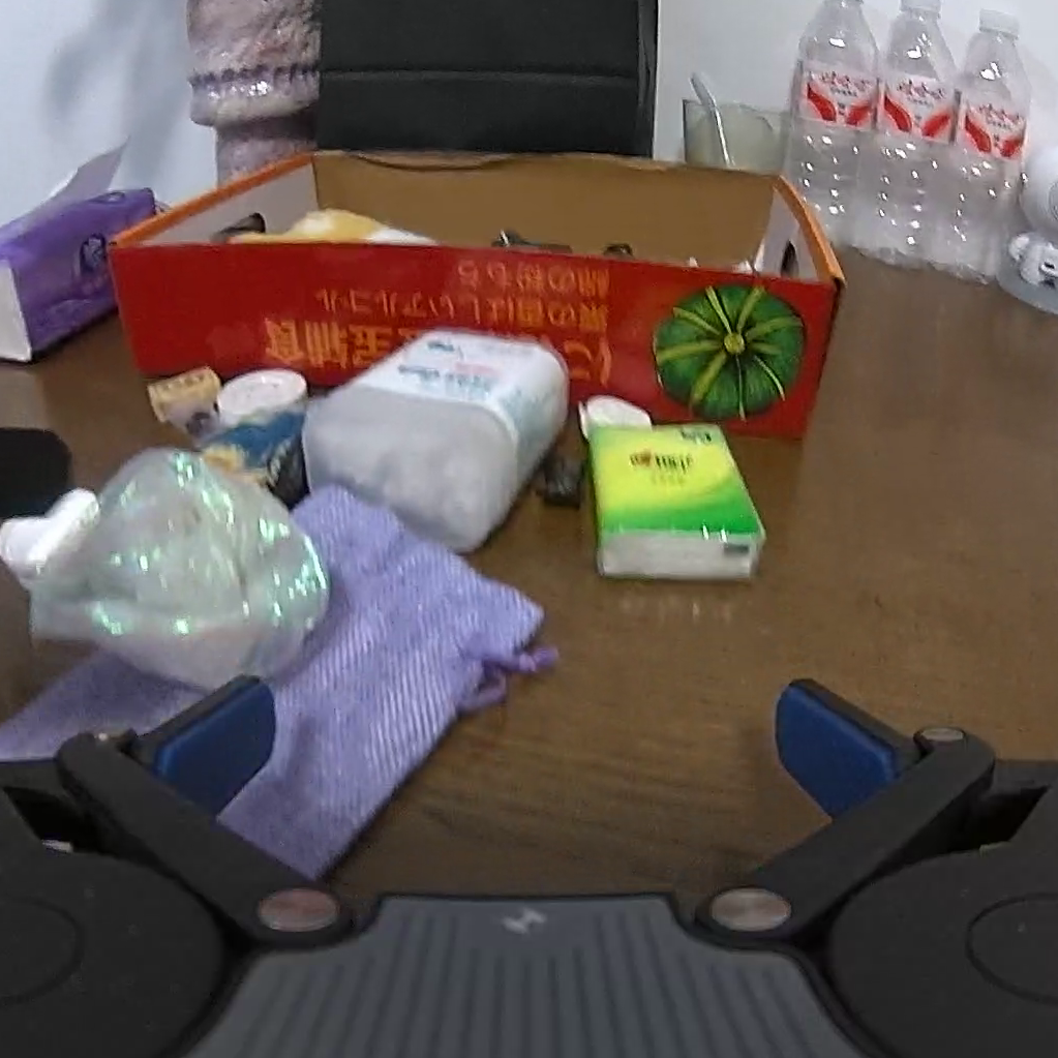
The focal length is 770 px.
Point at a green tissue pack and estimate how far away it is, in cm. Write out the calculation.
Position in the image: (670, 496)
Edge pixels: (595, 503), (751, 501)
Size in the image = sqrt((751 - 595)^2 + (503 - 501)^2) = 156 px
Actual size: about 5.1 cm
Distance from the camera = focal length * actual size / size in the image = 770 * 5.1 / 156 = 25.2 cm
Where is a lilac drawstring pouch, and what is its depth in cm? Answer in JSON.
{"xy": [418, 641], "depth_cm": 20.4}
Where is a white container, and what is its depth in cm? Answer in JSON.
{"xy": [441, 435], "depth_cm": 23.8}
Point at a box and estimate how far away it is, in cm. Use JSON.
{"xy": [722, 337], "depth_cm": 28.9}
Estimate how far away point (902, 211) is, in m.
0.539
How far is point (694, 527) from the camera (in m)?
0.229
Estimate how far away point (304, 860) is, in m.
0.152
